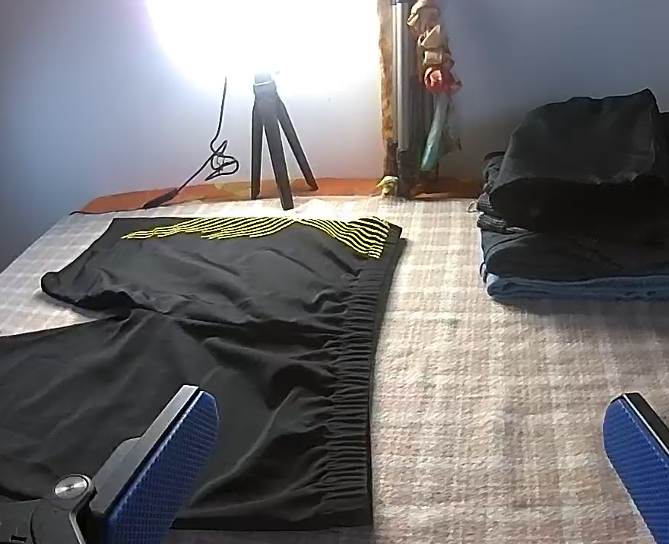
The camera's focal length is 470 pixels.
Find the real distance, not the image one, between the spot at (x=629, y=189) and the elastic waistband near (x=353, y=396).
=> 27.9 centimetres.
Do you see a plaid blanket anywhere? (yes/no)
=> Yes.
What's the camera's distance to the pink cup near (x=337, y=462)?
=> I can't tell, because I don't see any pink cup.
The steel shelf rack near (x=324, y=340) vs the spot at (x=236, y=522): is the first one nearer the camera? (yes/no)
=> I don't see any steel shelf rack in this image.
